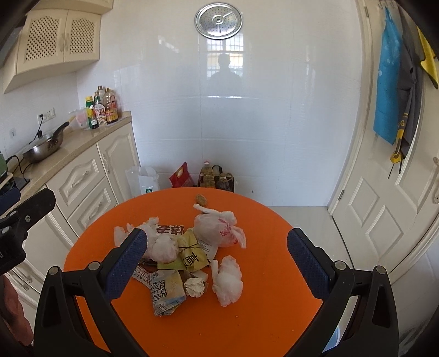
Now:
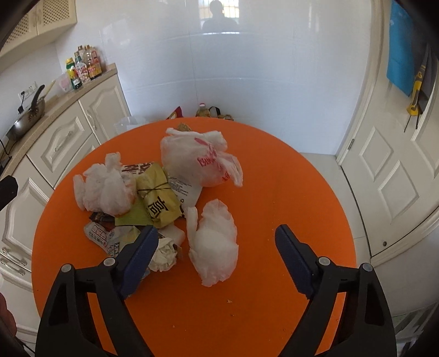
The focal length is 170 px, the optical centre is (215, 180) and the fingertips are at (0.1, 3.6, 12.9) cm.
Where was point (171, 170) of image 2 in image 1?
[198, 234]
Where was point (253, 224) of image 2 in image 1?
[251, 271]
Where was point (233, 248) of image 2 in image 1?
[240, 283]
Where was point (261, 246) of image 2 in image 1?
[257, 283]
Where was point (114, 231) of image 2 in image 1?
[157, 273]
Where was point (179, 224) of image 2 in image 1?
[206, 270]
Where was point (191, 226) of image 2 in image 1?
[214, 271]
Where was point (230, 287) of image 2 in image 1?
[237, 308]
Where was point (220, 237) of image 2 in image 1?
[232, 277]
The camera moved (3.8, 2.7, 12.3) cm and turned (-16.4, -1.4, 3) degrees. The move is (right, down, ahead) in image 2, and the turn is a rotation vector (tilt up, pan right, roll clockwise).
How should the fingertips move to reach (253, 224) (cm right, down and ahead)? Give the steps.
Same point in image 1: (251, 271)
Lens distortion: too large to triangulate
Estimated depth ≈ 20.3 cm
Right of the camera ≈ 4.7 cm
Down from the camera ≈ 5.5 cm
Offset = (right, down, depth) - fingertips = (4.7, 5.5, 20.3) - (0.1, 3.6, 12.9) = (4.6, 1.9, 7.4) cm
Is that point where the fingertips would close? no
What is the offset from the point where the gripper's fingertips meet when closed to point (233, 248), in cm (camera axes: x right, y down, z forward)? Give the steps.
Same point in image 1: (240, 283)
Lens distortion: too large to triangulate
Estimated depth ≈ 15.1 cm
Right of the camera ≈ 1.8 cm
Down from the camera ≈ 6.5 cm
Offset = (right, down, depth) - fingertips = (1.8, 6.5, 15.1) - (0.1, 3.6, 12.9) = (1.7, 2.9, 2.2) cm
Is that point where the fingertips would close? no
